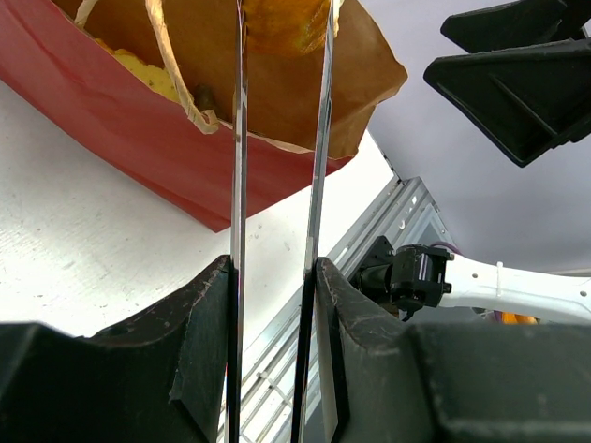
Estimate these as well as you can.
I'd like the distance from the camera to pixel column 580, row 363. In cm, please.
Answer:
about 3.2 centimeters
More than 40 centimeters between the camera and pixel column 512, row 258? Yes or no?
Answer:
yes
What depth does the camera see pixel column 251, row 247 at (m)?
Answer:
about 0.499 meters
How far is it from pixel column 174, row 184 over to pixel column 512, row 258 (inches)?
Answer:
about 28.4 inches
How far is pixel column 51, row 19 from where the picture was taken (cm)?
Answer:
about 17.5 centimeters
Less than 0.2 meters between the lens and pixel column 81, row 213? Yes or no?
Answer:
no
